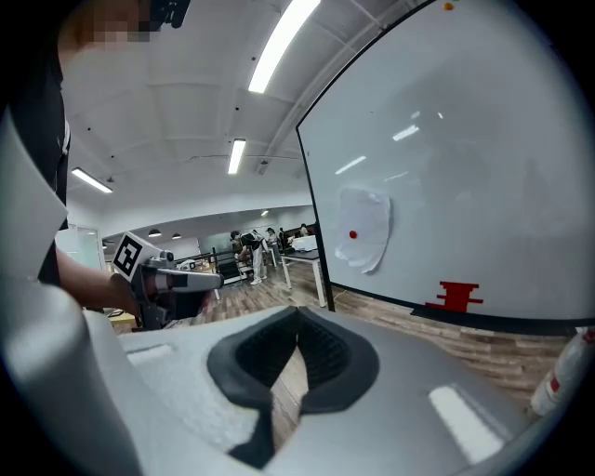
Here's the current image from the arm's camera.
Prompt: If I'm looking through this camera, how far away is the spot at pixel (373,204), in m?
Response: Close to 0.417 m.

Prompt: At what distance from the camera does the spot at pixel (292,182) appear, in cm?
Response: It's roughly 502.4 cm from the lens.

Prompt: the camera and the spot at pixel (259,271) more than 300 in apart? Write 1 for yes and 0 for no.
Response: 0

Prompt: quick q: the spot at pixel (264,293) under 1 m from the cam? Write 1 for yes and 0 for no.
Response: 0

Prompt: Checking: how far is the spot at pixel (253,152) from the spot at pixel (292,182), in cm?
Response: Approximately 187.4 cm.

